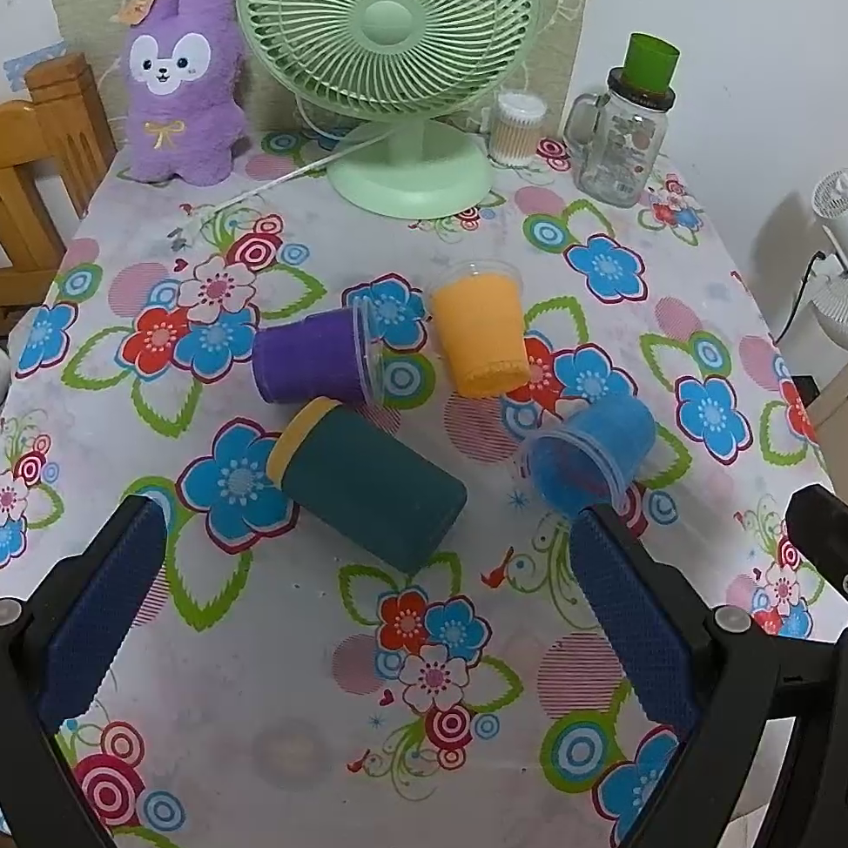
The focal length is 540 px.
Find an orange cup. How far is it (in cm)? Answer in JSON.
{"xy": [474, 305], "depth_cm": 36.0}
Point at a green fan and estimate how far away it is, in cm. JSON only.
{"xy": [386, 2], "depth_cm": 29.9}
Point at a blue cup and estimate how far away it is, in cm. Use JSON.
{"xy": [614, 434], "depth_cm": 29.9}
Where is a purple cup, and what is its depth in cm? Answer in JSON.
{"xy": [328, 352], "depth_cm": 33.5}
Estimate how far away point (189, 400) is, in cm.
38.6
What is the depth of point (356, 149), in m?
0.54
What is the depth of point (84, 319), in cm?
43.2
